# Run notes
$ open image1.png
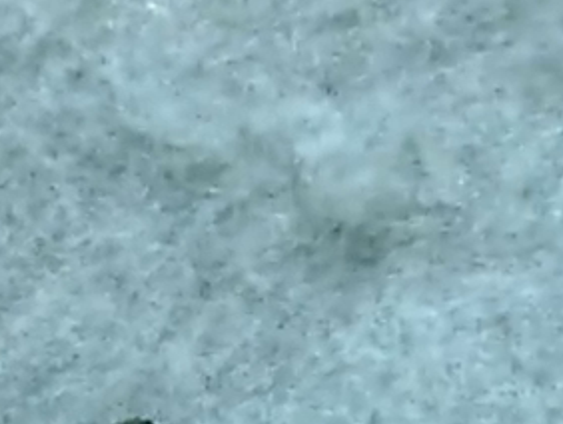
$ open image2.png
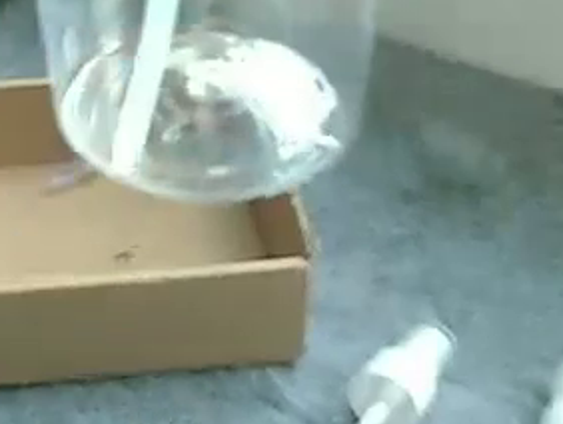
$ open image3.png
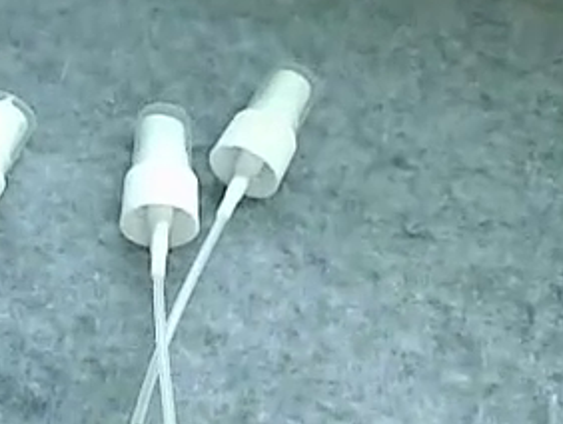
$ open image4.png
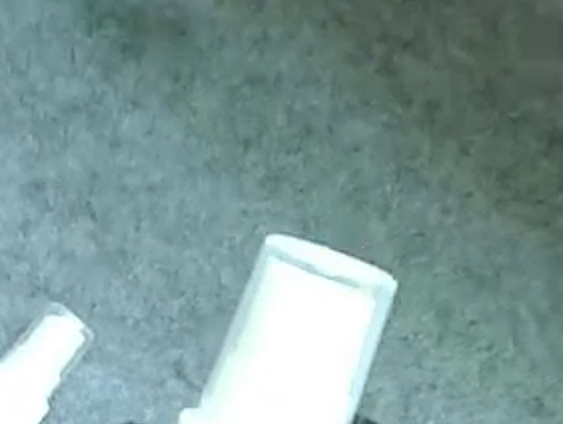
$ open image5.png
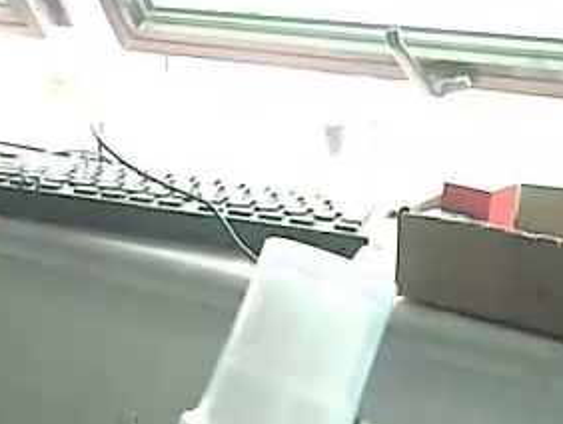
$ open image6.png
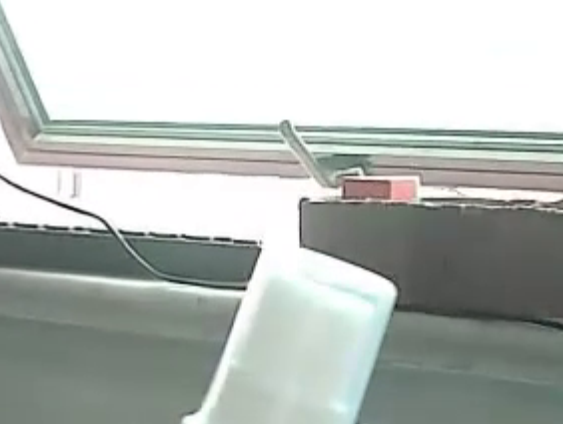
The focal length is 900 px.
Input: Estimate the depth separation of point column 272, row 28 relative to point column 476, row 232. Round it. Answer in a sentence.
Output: The front-to-back separation from point column 476, row 232 back to point column 272, row 28 is 50 centimetres.
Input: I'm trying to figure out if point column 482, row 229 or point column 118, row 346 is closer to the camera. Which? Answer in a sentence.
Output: Of point column 482, row 229 and point column 118, row 346, the camera is closer to point column 482, row 229.
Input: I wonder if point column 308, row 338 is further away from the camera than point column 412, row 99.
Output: No.
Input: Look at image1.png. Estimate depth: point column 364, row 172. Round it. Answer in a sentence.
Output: From where the picture was taken, point column 364, row 172 is about 15 centimetres away.
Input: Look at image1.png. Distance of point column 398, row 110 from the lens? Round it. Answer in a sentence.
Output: Point column 398, row 110 sits 16 centimetres from the camera.
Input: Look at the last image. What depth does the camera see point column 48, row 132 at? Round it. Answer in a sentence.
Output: Point column 48, row 132 appears at a camera distance of 108 centimetres.
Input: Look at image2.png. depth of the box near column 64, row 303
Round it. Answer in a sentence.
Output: From the lens, the box near column 64, row 303 is about 27 centimetres away.
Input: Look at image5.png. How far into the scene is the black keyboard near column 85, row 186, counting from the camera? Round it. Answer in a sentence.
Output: The camera depth at the black keyboard near column 85, row 186 is 59 centimetres.
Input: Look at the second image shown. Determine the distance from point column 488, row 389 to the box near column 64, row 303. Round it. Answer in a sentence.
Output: The box near column 64, row 303 lies at a distance from point column 488, row 389 of about 14 centimetres.
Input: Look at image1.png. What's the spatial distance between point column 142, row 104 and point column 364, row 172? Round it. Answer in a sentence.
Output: Point column 364, row 172 lies at a distance from point column 142, row 104 of about 4 centimetres.
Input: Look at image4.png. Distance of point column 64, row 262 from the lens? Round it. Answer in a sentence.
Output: The distance between the camera and point column 64, row 262 comes out to 28 centimetres.
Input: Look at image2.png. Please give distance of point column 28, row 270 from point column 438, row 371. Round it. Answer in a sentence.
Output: As the crow flies, point column 28, row 270 to point column 438, row 371 is 16 centimetres.
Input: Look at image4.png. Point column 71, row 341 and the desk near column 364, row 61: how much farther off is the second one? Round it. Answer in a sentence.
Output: With point column 71, row 341 set to zero depth, the desk near column 364, row 61 sits at 7 centimetres.
